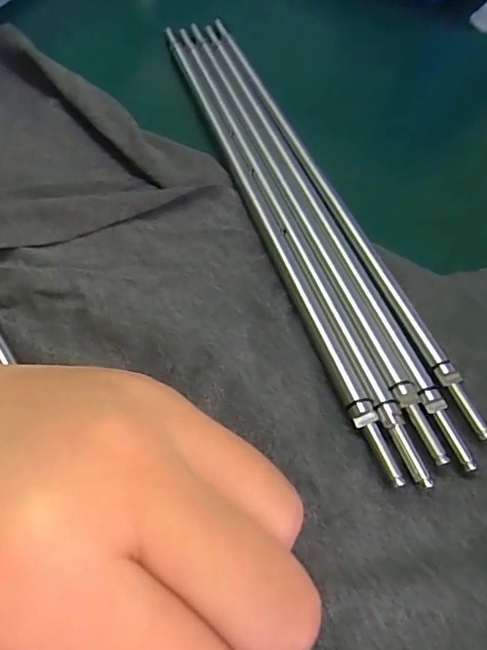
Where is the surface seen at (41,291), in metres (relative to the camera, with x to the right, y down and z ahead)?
(-0.071, -0.012, 0.176)

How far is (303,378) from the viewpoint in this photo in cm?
16.4

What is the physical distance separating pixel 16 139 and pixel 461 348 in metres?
0.211

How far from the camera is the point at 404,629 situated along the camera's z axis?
12.8cm

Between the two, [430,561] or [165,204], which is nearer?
[430,561]

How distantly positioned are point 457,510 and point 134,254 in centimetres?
14.1

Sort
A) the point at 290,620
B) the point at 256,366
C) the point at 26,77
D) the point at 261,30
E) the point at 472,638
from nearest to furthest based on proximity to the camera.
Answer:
the point at 290,620 < the point at 472,638 < the point at 256,366 < the point at 26,77 < the point at 261,30

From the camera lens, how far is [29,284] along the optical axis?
0.176m

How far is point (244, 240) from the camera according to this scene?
202mm

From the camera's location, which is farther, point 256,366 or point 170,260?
point 170,260

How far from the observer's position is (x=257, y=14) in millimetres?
434

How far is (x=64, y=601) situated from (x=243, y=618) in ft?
0.099

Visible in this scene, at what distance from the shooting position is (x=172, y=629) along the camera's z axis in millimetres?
81

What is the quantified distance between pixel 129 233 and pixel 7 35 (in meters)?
0.146

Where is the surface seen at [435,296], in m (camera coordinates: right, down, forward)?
(0.073, -0.011, 0.190)

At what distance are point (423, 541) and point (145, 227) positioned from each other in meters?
0.148

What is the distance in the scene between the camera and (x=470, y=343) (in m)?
0.180

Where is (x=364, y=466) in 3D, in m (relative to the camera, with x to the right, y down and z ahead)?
(0.036, 0.042, 0.150)

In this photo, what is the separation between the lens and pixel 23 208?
19.7 centimetres

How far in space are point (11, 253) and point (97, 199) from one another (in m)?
0.039

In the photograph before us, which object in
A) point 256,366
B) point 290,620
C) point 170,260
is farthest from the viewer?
point 170,260

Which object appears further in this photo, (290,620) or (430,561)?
(430,561)

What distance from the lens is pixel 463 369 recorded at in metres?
0.176
